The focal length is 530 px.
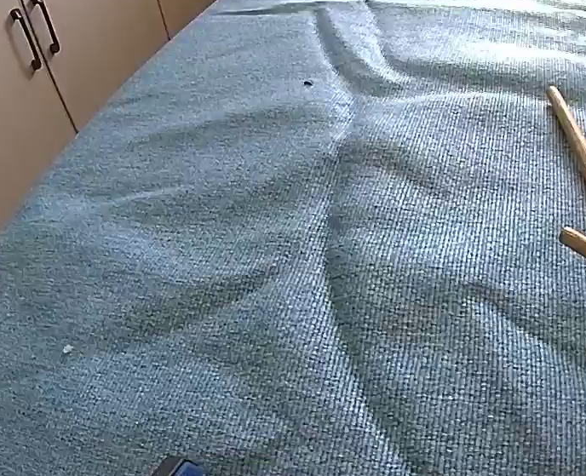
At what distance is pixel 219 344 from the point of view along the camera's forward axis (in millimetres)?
139

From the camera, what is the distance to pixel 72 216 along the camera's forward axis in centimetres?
19.3

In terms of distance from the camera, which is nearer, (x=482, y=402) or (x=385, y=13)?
(x=482, y=402)

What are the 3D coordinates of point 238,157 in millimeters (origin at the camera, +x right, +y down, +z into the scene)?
(-21, -30, 195)

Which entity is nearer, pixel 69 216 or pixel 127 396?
pixel 127 396

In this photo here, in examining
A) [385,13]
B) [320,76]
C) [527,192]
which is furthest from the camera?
[385,13]

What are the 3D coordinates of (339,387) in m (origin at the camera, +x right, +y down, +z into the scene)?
(0.011, 0.036, 0.122)

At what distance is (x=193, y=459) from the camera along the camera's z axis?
0.117 metres

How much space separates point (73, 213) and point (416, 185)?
13.0 cm

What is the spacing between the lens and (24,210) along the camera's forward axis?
206mm

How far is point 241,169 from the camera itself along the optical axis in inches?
7.47

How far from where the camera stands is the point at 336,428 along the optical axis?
0.115 m

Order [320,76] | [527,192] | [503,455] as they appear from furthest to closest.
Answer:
[320,76]
[527,192]
[503,455]

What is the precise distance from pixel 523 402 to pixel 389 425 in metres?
0.032

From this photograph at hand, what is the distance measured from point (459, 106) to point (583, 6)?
0.150 meters

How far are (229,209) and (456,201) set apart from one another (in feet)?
0.244

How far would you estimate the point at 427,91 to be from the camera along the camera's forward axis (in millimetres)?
206

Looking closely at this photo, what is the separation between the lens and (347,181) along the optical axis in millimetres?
173

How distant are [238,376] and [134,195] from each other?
94 mm

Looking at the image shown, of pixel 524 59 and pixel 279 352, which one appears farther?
pixel 524 59

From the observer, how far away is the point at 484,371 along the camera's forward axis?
4.56 inches

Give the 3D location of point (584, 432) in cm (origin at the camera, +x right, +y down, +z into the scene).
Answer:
(6.5, 4.4, 9.9)

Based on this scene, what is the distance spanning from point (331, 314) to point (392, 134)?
80 mm
